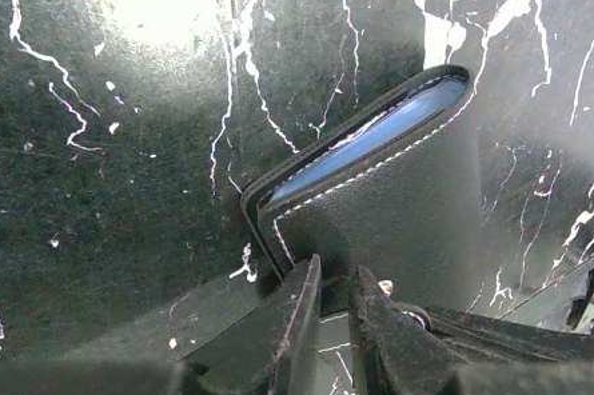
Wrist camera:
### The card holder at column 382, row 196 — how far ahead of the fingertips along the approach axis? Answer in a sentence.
The forward offset of the card holder at column 382, row 196 from the gripper's fingertips along the tool axis is 1.3 cm.

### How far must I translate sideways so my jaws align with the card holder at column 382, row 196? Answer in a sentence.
Measured left/right from the fingertips, the card holder at column 382, row 196 sits 1.4 cm to the right.

